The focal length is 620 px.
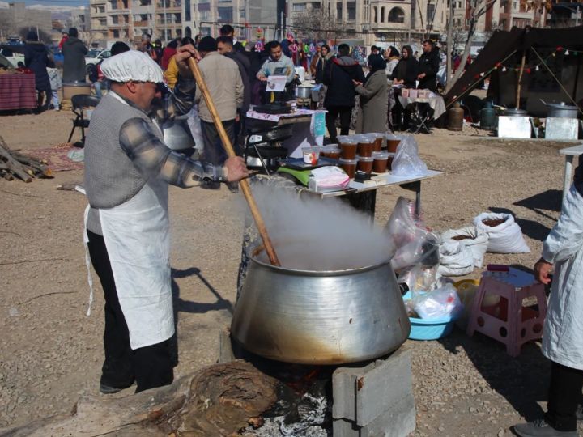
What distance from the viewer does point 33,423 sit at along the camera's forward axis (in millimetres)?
2564

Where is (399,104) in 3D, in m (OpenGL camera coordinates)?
(2.40, 2.53, -13.68)

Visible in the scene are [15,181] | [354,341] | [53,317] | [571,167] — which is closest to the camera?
[354,341]

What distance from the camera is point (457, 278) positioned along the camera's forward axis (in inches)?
208

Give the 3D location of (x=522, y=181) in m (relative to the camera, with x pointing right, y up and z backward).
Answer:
(3.43, 0.55, -9.05)

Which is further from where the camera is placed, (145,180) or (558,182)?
(558,182)

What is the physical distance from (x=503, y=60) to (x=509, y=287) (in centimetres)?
1156

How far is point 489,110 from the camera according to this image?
14.2m

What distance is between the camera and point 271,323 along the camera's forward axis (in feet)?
8.75

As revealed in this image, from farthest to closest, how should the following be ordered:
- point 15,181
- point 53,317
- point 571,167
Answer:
point 15,181
point 571,167
point 53,317

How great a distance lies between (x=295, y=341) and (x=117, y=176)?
3.69ft

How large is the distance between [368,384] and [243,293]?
0.71m

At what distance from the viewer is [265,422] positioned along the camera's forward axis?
2863mm

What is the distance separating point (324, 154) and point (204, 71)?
319cm

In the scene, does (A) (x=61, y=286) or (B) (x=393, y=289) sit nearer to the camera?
(B) (x=393, y=289)

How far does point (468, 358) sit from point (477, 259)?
1.73 meters

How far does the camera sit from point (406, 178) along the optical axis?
5.09 m

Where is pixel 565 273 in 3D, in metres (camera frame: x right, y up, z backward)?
(1.28, -0.26, -2.84)

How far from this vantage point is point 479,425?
327 centimetres

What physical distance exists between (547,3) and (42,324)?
58.2ft

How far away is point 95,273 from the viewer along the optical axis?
535cm

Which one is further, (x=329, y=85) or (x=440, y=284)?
(x=329, y=85)

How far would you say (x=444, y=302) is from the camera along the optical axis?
427 cm
